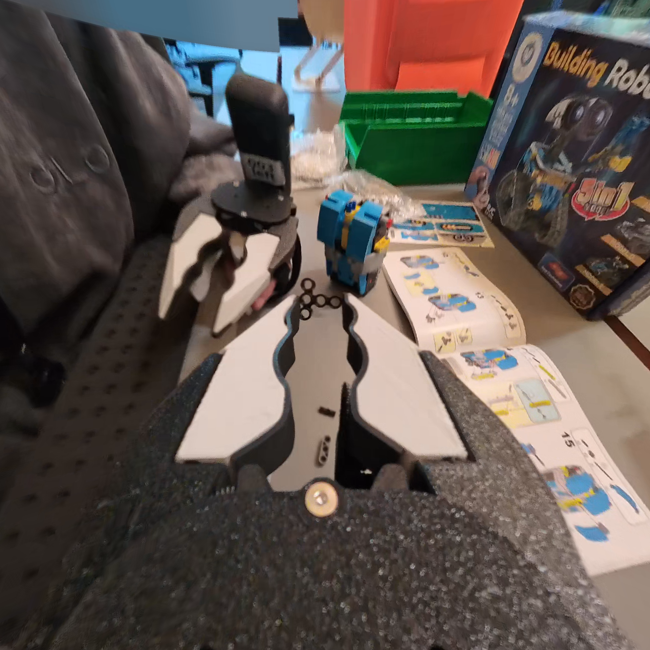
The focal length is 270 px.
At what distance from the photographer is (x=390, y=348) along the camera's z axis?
96 mm

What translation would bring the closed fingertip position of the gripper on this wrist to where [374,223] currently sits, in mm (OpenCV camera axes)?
(47, -81, 105)

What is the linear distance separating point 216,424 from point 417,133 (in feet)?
1.821

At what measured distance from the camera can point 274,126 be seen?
0.202 meters

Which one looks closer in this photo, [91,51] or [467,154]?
[91,51]

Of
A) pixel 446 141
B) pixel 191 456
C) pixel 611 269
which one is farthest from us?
pixel 446 141

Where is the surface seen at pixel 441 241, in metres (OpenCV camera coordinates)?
(0.183, -0.131, 0.430)

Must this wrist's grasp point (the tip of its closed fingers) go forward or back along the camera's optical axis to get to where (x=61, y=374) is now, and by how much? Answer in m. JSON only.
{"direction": "forward", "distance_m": 0.102}

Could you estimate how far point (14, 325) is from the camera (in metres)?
0.231

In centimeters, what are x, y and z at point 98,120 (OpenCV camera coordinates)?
(-22.8, -20.7, 27.5)

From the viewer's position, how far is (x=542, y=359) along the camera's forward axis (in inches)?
11.14

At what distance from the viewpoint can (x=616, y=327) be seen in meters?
0.330

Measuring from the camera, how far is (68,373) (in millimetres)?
262

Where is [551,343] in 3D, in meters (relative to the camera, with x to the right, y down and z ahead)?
(0.262, 0.021, 0.315)

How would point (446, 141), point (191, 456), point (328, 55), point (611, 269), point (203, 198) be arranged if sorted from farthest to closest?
point (328, 55) > point (446, 141) > point (611, 269) > point (203, 198) > point (191, 456)

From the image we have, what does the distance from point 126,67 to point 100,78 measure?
0.027 meters

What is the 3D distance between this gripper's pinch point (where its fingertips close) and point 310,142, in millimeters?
507

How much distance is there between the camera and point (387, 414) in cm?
7.2

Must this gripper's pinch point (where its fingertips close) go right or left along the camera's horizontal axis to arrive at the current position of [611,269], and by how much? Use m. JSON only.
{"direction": "right", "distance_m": 0.313}

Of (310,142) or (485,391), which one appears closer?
(485,391)

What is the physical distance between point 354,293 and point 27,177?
1.080 ft

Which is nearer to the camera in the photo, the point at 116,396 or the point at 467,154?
the point at 116,396

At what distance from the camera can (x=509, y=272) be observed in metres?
0.389

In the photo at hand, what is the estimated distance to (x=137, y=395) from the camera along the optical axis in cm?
24.7

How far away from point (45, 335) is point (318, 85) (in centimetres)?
109.2

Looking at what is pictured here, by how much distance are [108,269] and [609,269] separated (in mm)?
567

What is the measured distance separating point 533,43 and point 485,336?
373mm
